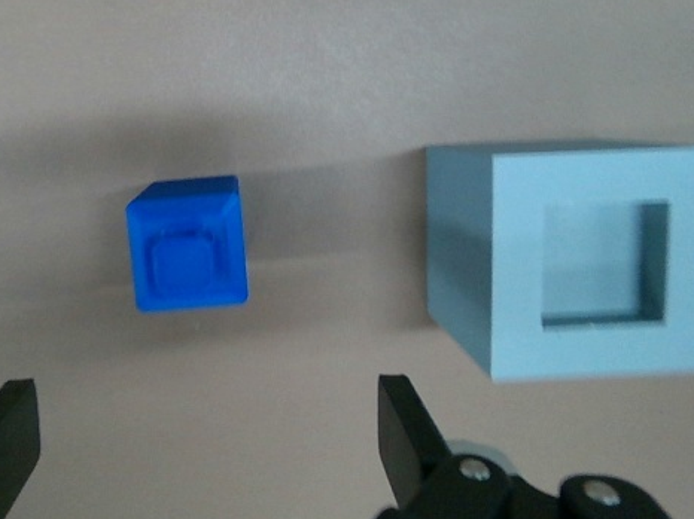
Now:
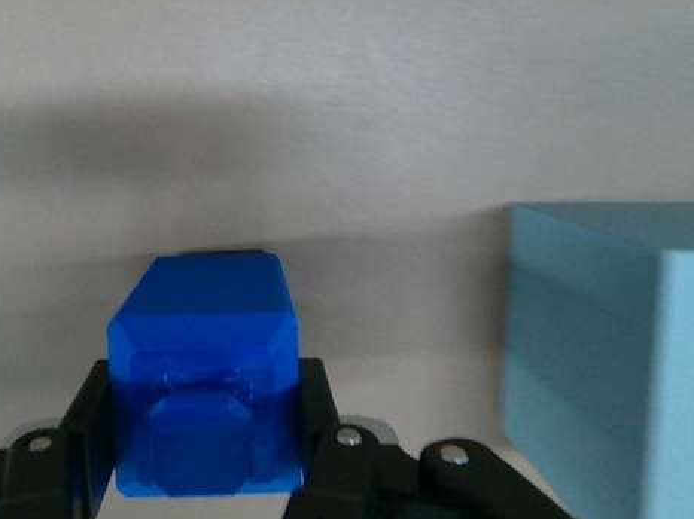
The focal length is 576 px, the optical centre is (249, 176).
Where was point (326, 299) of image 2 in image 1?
[295, 220]
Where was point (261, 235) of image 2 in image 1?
[245, 175]
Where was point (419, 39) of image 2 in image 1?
[352, 29]
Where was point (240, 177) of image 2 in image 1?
[228, 134]
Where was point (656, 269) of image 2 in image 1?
[491, 171]
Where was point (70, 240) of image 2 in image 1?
[108, 184]
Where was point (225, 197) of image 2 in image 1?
[218, 148]
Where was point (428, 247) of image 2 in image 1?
[366, 180]
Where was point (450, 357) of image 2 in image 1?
[387, 260]
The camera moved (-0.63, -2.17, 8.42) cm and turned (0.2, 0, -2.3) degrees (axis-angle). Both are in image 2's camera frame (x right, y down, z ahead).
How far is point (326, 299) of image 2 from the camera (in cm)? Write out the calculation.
Same point in image 1: (295, 220)
Lens distortion: small
With the camera's turn undone = (295, 220) rotated by (-0.2, 0, 2.3) degrees = (293, 224)
Disparity in y = 224 - 299 = -75 px
Pixels from centre = 224 - 176 = 48 px
Depth = (focal length · move down - pixels from centre · move ahead) / disparity = (576 · (-2.17) - 48 · 8.42) / (-75) = (-1249.92 - 404.16) / (-75) = -1654.08 / (-75) = 22.1 cm
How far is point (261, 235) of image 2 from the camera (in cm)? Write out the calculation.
Same point in image 1: (245, 175)
Lens distortion: small
With the camera's turn undone = (245, 175) rotated by (-0.2, 0, 2.3) degrees = (245, 177)
Disparity in y = 177 - 235 = -58 px
Pixels from centre = 177 - 176 = 1 px
Depth = (focal length · move down - pixels from centre · move ahead) / disparity = (576 · (-2.17) - 1 · 8.42) / (-58) = (-1249.92 - 8.42) / (-58) = -1258.34 / (-58) = 21.7 cm
